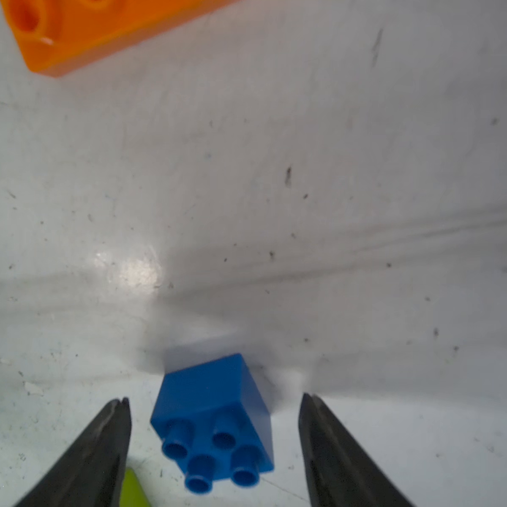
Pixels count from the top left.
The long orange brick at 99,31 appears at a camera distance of 6.1 cm.
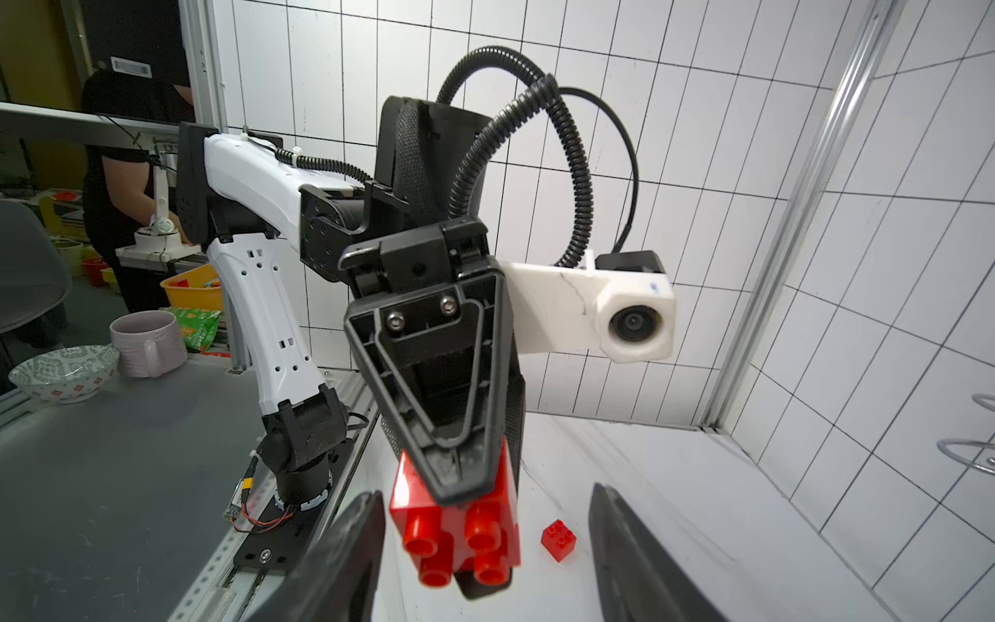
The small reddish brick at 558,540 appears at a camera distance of 45.7 cm.
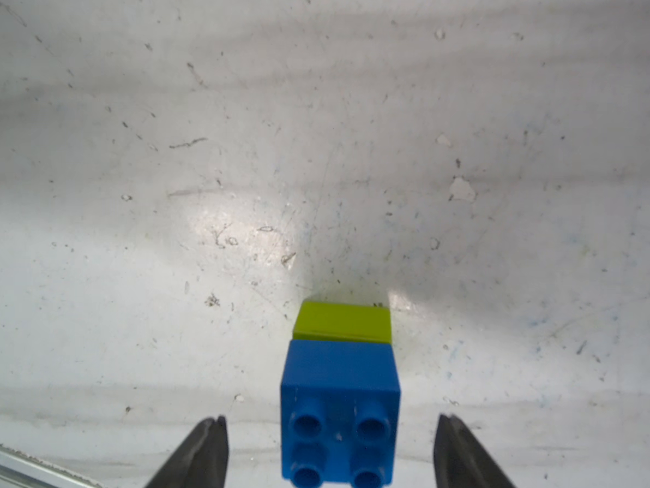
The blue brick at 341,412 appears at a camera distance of 9.6 cm.
